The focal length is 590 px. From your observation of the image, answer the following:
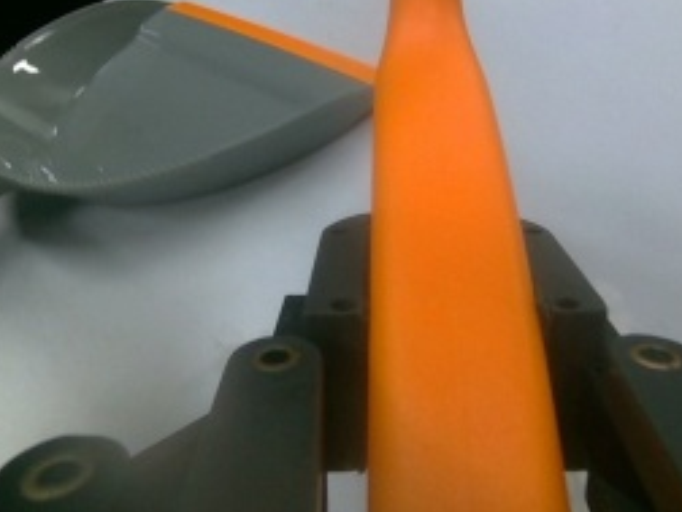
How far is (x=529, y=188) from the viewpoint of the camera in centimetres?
20.5

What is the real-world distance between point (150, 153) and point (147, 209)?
0.04m

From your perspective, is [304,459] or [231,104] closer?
[304,459]

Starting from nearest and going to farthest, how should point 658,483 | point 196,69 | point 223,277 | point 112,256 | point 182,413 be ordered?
1. point 658,483
2. point 182,413
3. point 223,277
4. point 112,256
5. point 196,69

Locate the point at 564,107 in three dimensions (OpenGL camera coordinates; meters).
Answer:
(0.089, 0.059, -0.227)

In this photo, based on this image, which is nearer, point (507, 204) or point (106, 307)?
point (507, 204)

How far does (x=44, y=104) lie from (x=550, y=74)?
23.9cm

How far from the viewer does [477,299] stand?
0.08 m

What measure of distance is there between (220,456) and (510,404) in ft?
0.11

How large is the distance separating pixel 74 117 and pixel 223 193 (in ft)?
0.36

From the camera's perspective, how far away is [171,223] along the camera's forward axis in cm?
23.7

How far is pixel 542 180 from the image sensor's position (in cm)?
20.6

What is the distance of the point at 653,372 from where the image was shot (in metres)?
0.07

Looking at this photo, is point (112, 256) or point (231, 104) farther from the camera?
point (231, 104)

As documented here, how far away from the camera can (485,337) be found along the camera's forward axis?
0.07 meters

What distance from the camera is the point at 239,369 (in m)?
0.07

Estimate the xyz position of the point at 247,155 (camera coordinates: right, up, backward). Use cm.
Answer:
(-3.5, 3.8, -22.5)

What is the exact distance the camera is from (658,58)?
232 millimetres

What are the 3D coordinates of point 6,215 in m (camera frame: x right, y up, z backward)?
(-0.145, 0.018, -0.265)

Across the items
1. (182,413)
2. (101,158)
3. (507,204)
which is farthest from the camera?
(101,158)

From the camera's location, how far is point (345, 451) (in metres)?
0.08

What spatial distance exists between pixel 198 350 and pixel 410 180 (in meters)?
0.13

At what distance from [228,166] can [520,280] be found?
0.17 meters
